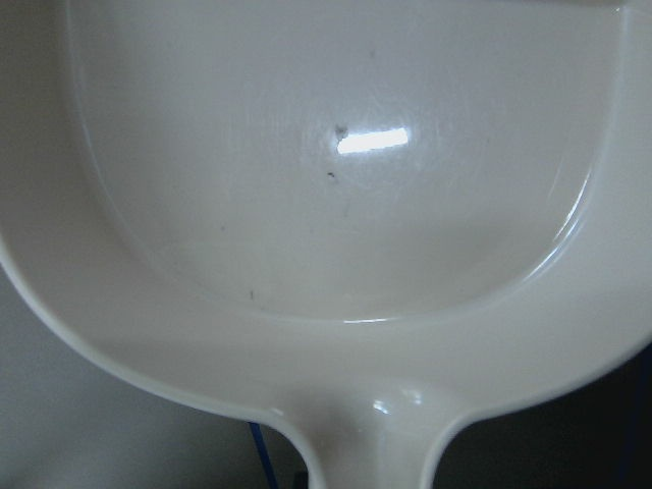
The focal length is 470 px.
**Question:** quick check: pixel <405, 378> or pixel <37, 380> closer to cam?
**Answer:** pixel <405, 378>

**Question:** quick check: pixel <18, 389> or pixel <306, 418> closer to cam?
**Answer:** pixel <306, 418>

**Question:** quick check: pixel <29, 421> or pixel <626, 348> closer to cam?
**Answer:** pixel <626, 348>

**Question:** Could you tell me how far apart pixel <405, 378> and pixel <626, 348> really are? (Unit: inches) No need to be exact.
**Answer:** 3 inches

